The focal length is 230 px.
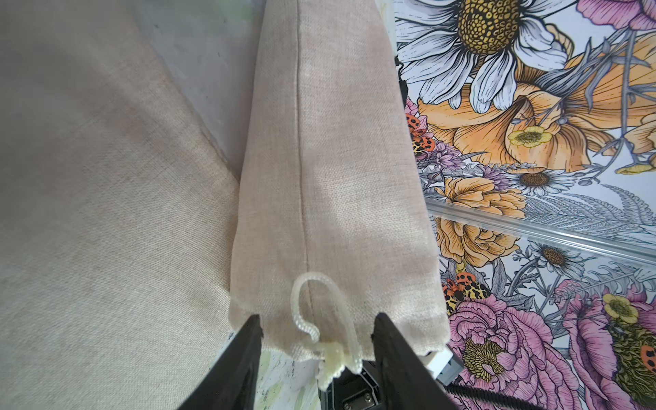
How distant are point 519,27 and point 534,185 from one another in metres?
0.40

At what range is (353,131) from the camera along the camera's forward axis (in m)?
0.12

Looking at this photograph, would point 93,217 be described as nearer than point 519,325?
Yes

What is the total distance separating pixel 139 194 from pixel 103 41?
5.7 cm

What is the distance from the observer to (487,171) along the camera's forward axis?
0.60 metres

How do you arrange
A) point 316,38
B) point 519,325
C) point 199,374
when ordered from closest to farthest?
point 316,38 → point 199,374 → point 519,325

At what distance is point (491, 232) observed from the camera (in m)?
0.75

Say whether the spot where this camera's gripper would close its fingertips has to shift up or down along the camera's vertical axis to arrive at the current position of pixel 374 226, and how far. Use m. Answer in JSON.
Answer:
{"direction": "up", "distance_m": 0.038}

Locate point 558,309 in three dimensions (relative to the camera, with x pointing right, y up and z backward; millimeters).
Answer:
(632, -278, -613)

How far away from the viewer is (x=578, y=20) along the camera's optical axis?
302 millimetres

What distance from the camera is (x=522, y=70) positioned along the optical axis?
1.235ft

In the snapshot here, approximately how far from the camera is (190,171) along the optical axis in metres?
0.12

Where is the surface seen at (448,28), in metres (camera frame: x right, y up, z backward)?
(0.205, 0.255, -0.368)

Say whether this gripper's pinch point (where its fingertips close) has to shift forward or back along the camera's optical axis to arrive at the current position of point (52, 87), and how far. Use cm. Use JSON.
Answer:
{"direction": "back", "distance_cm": 1.8}

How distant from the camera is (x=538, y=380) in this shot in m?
0.57

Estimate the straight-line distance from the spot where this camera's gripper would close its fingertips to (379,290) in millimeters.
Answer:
30

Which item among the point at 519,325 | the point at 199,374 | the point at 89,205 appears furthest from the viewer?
the point at 519,325

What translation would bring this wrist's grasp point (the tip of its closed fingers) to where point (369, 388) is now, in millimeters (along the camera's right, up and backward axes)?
(46, -121, -125)

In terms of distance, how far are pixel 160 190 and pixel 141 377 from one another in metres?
0.10

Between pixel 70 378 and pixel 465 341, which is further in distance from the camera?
pixel 465 341

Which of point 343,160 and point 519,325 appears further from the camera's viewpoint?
point 519,325

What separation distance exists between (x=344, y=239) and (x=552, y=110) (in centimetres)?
52.9

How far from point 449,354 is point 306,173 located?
0.23 m

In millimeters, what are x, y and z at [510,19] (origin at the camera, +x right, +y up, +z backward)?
(272, 241, -329)

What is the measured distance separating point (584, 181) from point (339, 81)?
68.4cm

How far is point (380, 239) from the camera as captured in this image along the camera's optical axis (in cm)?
11.1

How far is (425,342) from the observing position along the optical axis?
0.347 feet
